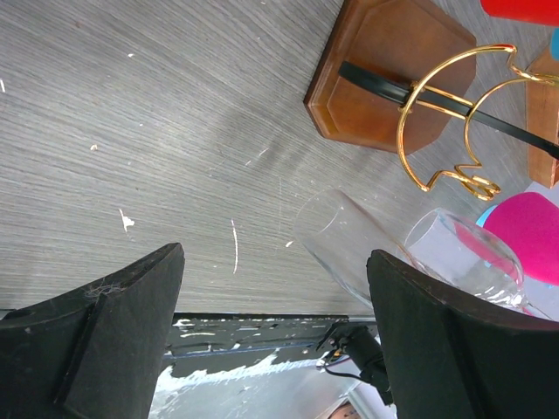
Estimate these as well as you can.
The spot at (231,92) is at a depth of 25.5 cm.
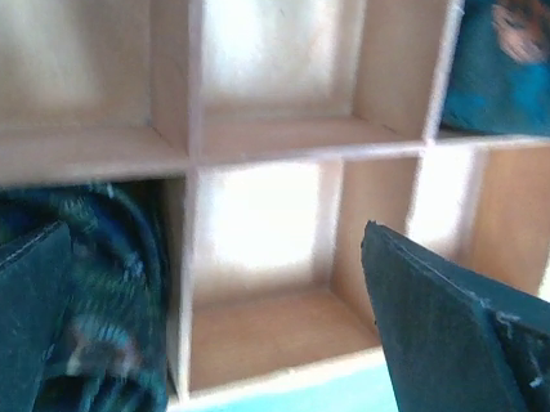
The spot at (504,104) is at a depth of 17.4 cm.
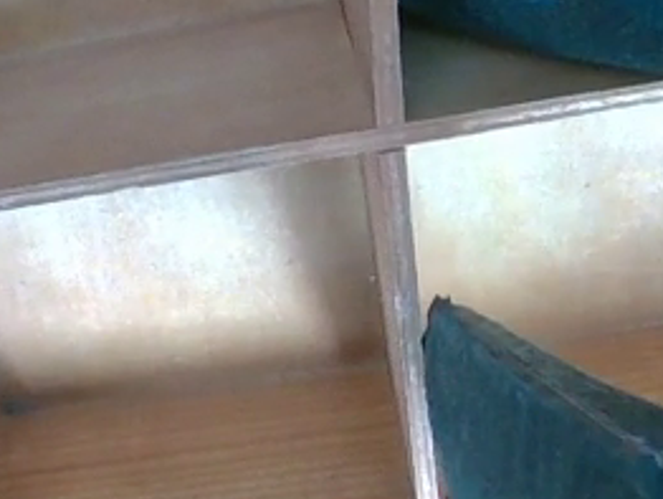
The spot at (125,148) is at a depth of 13.6 cm.
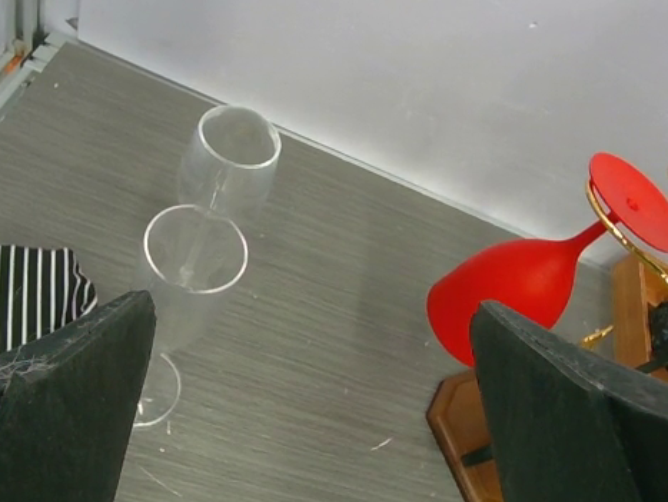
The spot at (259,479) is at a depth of 43.8 cm.
